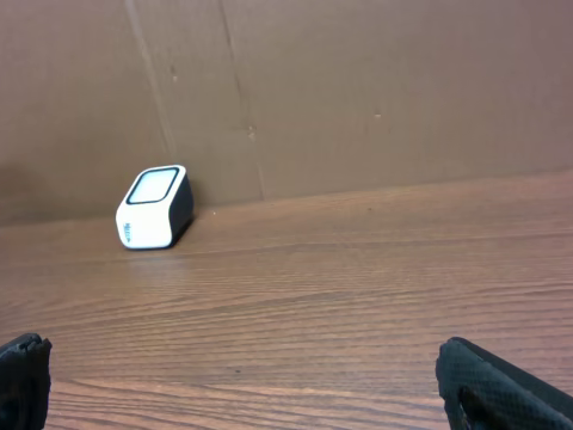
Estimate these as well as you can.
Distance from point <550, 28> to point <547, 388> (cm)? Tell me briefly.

Just about 57.1 centimetres.

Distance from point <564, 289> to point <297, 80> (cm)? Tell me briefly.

Just about 40.5 centimetres.

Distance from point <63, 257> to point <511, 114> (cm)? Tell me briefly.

Just about 69.5 centimetres.

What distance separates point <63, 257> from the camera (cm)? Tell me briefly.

About 59.4 centimetres.

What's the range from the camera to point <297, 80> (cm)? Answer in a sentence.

Its depth is about 56.8 centimetres.

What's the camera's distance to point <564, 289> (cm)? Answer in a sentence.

I'd say 36.4 centimetres.

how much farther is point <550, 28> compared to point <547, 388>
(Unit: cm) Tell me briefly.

42.7 centimetres behind.

